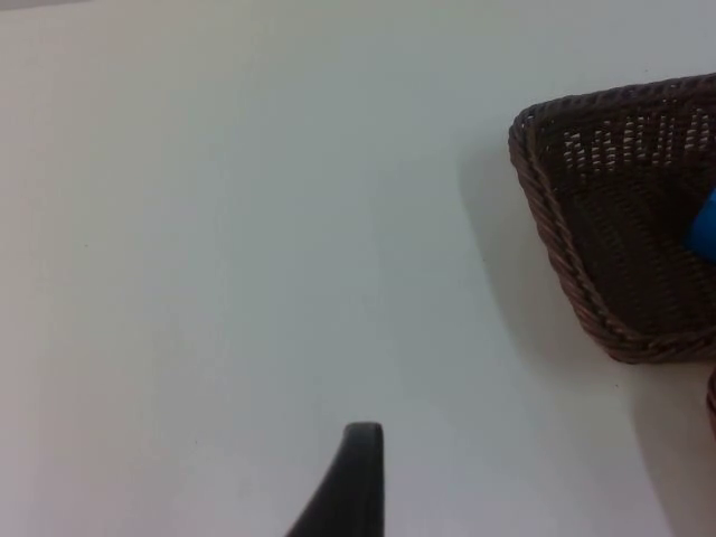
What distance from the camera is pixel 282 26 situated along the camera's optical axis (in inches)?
23.96

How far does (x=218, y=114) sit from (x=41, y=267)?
18.0 centimetres

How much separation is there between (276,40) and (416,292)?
279 millimetres

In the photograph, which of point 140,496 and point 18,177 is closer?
point 140,496

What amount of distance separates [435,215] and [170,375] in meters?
0.21

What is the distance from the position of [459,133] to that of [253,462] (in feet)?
0.96

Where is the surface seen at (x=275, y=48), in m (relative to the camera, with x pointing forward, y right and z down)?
(0.594, -0.075, -0.200)

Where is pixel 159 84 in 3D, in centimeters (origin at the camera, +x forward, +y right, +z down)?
(57.3, -16.8, -16.3)

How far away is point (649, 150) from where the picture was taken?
48.3 cm

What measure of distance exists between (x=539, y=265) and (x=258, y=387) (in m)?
0.21

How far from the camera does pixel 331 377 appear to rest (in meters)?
0.43

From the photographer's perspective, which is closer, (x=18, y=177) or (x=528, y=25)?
(x=18, y=177)

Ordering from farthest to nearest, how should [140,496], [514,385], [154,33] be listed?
[154,33]
[514,385]
[140,496]

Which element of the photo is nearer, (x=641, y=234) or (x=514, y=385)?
(x=514, y=385)

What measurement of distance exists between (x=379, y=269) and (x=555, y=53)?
26.1 centimetres

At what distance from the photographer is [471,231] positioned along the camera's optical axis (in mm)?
488

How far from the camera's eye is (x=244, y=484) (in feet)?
1.30

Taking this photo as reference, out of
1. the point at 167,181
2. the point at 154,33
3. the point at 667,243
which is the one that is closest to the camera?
the point at 667,243

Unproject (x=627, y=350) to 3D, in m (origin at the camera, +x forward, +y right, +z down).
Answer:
(0.363, 0.139, 0.037)

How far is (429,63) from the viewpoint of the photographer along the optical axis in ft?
1.90

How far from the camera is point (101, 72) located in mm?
582

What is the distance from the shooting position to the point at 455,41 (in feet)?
1.95

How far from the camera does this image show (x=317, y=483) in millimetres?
397
